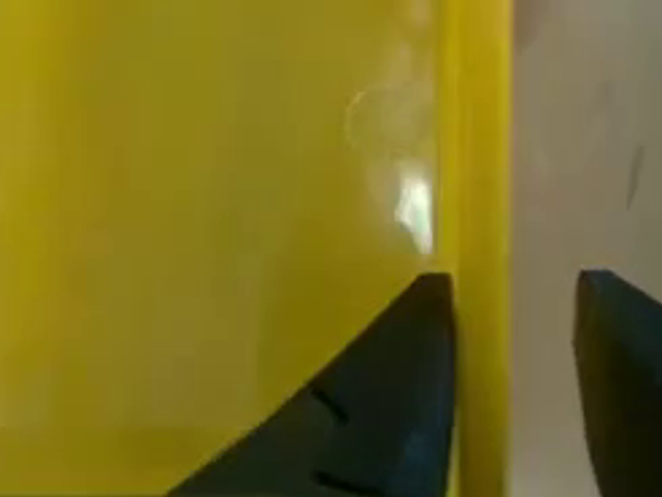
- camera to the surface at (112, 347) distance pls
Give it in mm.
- 147 millimeters
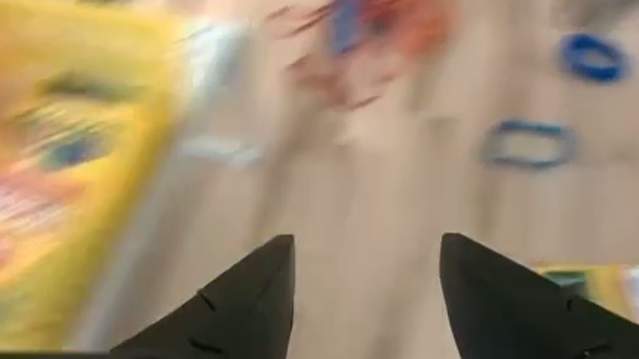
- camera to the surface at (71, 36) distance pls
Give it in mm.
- 223 millimeters
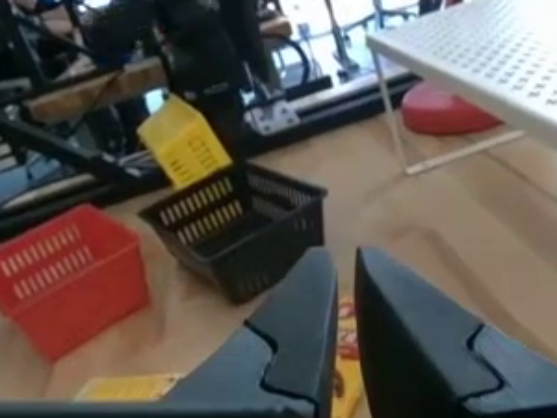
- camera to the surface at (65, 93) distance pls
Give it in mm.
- 1703 millimeters
